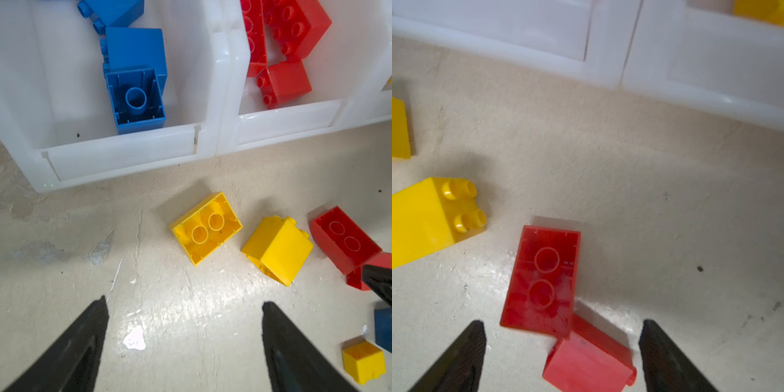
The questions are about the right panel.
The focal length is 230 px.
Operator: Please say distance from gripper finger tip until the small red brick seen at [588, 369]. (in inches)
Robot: 1.9
